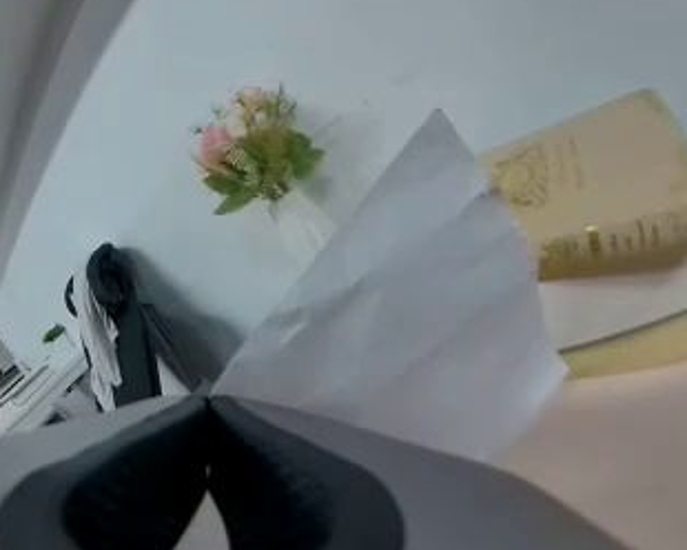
1. In this picture, how far from the camera is the spot at pixel 231,45? Tell me briefly.
Estimated at 38.2 centimeters.
2. how far is it the spot at pixel 9,420 to the spot at pixel 231,45
Tell me briefly.
About 157.7 centimeters.
3. Which is farther out, the spot at pixel 269,151 or the spot at pixel 189,282? Answer in a sentence.
The spot at pixel 189,282, it's more distant.
4. Taking the spot at pixel 380,49 as the closer one, how much farther is the spot at pixel 9,420? Tell me briefly.
Roughly 50.1 centimeters.
5. Can you estimate how far the spot at pixel 189,282 is from the spot at pixel 380,49? Tell me briefly.
Roughly 61.7 centimeters.
6. does the camera sit more than 42 centimeters from the spot at pixel 118,369
Reply YES or NO.
YES
7. What's the distance from my viewpoint to the spot at pixel 162,227? Answer in a sentence.
It's 63.8 centimeters away.
